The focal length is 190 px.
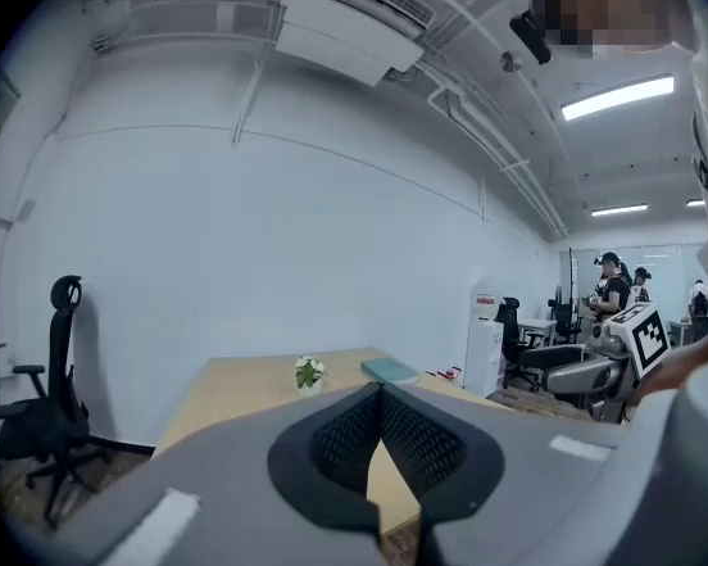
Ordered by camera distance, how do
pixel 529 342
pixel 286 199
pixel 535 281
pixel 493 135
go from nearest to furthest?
1. pixel 286 199
2. pixel 493 135
3. pixel 529 342
4. pixel 535 281

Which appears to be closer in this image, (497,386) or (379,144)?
(379,144)

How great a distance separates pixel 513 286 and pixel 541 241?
2218mm

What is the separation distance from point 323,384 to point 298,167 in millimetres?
1237

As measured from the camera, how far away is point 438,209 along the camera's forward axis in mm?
1669

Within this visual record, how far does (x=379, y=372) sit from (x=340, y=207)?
40.69 inches

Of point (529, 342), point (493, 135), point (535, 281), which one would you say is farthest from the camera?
point (535, 281)

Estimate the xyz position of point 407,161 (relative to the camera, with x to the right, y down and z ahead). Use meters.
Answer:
(0.445, -1.084, 1.524)

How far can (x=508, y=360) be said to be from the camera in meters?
1.85

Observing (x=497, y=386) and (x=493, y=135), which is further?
(x=497, y=386)

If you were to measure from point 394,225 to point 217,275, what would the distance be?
1.22m

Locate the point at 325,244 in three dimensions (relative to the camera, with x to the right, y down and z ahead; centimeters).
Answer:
(-18.2, -24.1, 121.2)

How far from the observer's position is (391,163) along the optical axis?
144.9cm

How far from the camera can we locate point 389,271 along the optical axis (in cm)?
141.2

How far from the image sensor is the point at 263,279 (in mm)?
1058

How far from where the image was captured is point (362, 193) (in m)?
1.33

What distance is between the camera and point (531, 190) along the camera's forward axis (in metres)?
1.98

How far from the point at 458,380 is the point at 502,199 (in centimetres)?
266.4

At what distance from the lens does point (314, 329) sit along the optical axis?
3.844ft

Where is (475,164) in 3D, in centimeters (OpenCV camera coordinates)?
(151.6, -155.9, 201.6)

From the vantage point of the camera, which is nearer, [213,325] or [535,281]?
[213,325]

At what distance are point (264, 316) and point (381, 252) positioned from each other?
2.884ft

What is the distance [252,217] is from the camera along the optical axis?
1.03 m
